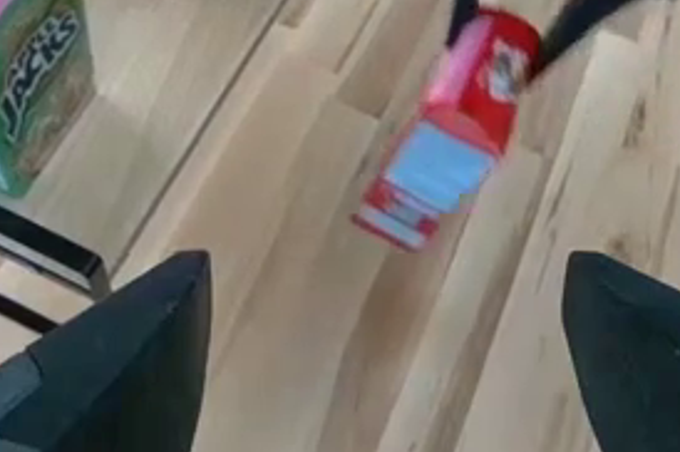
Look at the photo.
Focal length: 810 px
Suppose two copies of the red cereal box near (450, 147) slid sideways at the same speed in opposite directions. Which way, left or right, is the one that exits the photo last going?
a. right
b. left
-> b. left
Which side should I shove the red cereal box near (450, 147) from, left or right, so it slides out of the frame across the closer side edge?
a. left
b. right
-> a. left
